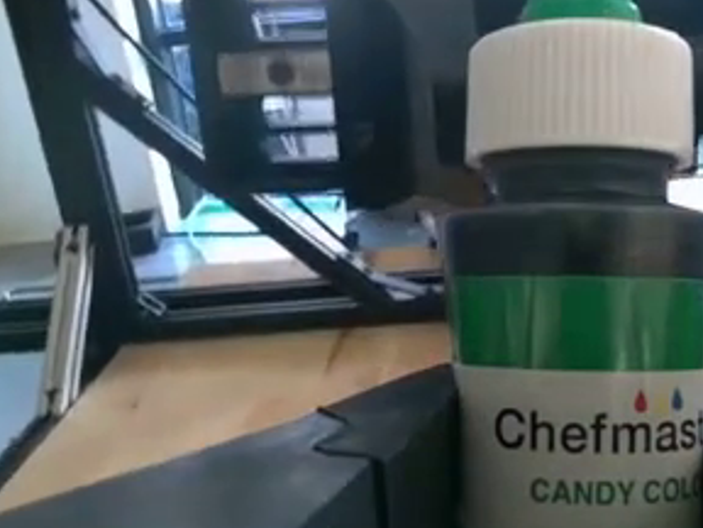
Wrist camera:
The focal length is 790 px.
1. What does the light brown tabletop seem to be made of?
Wood
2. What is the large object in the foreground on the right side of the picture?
A bottle of candy color
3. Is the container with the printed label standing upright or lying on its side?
Standing upright
4. Relative to point x=477, y=495, how far back does point x=54, y=167 sit?
0.576 m
